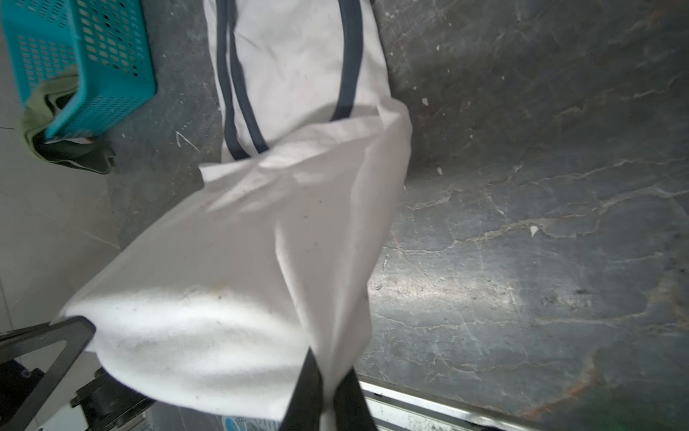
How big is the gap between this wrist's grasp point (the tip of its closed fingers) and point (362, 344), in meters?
0.015

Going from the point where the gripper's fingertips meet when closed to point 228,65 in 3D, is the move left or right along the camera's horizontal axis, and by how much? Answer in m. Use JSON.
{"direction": "left", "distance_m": 0.127}

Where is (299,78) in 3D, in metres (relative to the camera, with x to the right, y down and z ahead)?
(-0.033, -0.134, 0.252)

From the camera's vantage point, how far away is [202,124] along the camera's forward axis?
360 mm

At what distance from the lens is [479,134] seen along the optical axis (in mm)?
190

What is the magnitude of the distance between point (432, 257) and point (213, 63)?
0.354 meters

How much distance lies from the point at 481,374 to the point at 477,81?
233 mm

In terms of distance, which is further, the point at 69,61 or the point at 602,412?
the point at 69,61

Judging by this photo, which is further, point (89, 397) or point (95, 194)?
point (95, 194)

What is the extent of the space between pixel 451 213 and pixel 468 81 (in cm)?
9.8

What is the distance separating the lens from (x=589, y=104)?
0.158m

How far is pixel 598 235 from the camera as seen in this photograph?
0.165 m

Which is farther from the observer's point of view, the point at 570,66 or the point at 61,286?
the point at 61,286

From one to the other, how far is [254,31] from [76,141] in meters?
0.504

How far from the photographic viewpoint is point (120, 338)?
164mm

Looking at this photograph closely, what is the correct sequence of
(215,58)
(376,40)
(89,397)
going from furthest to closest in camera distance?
(89,397), (215,58), (376,40)

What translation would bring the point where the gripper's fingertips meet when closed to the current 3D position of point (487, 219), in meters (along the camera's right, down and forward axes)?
(0.128, -0.048, 0.101)

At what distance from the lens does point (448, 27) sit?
0.190m

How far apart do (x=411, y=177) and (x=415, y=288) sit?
100 mm

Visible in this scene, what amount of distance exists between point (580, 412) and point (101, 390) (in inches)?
22.78

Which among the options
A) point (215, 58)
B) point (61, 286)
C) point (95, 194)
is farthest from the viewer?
point (95, 194)

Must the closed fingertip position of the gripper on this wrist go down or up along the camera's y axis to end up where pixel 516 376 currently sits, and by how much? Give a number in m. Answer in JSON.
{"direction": "down", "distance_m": 0.075}

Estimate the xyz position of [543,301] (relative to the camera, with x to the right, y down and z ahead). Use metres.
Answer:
(0.164, 0.061, 0.185)

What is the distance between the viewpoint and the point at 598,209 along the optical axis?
6.41 inches

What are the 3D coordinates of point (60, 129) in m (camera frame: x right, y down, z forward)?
(-0.452, -0.137, 0.404)

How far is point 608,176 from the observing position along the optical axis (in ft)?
0.519

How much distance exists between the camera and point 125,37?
14.31 inches
